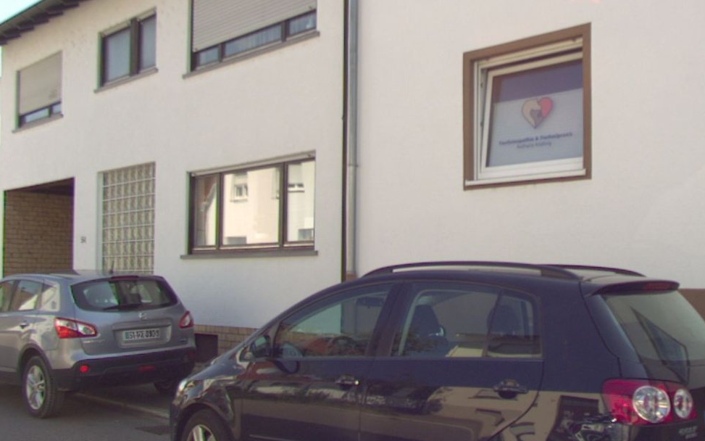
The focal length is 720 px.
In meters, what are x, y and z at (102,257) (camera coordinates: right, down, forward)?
(-4.54, 0.68, 13.87)

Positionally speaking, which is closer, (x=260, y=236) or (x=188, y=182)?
(x=260, y=236)

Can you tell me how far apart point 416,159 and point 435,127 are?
1.30 feet

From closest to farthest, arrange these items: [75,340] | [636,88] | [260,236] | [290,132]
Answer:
[636,88]
[75,340]
[290,132]
[260,236]

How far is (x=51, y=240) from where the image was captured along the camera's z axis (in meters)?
17.8

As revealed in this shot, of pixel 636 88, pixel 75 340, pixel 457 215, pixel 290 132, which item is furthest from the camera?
pixel 290 132

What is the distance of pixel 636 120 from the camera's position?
6.09 meters

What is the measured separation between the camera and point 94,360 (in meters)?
7.99

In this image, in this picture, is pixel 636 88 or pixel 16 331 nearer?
pixel 636 88

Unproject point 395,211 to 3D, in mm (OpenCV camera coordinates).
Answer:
(492, -99, 8030)

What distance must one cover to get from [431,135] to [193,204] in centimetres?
519

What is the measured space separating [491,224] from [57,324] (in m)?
4.74

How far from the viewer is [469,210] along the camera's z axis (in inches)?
287

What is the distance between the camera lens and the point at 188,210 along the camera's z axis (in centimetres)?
1170

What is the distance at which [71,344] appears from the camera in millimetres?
7965

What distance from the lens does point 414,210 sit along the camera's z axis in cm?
784

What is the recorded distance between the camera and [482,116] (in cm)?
743

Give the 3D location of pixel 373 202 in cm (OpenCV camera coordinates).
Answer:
(26, -20, 827)

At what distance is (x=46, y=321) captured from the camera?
833cm

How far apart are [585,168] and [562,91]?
95cm

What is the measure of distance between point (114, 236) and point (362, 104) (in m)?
6.80

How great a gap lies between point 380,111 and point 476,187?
1.65 m
